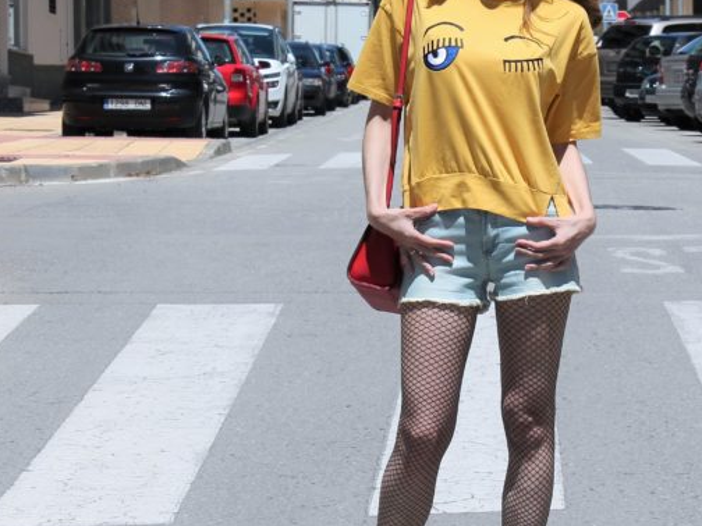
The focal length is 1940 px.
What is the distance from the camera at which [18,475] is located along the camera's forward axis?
6.32 meters

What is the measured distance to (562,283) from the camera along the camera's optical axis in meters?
4.21

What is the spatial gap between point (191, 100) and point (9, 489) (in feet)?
58.5

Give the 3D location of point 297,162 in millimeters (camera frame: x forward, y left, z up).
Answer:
(20237, 554, 1048)

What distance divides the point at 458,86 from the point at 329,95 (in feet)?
125

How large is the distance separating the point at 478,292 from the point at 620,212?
9.81 meters

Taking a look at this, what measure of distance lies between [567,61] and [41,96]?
1466 inches

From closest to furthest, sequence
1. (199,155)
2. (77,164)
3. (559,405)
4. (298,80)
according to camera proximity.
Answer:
(559,405), (77,164), (199,155), (298,80)

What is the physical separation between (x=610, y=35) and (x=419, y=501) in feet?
109

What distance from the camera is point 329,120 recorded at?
121 feet

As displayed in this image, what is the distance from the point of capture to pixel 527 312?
165 inches

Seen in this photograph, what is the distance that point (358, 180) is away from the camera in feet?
55.5

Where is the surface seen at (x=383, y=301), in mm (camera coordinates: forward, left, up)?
(4279, -72, -84)

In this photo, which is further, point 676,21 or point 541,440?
point 676,21

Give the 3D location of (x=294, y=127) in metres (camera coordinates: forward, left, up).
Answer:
(32.73, 0.94, 2.28)

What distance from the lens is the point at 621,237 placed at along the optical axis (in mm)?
12170

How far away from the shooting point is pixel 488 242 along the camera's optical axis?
4181 mm

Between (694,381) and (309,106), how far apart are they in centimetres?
3565

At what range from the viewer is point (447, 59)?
417 cm

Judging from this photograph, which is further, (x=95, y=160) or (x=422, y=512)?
(x=95, y=160)

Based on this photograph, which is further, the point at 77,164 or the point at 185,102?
the point at 185,102

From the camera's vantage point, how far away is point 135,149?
2120 cm

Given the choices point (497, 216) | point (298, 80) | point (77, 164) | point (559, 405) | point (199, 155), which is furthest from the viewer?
point (298, 80)
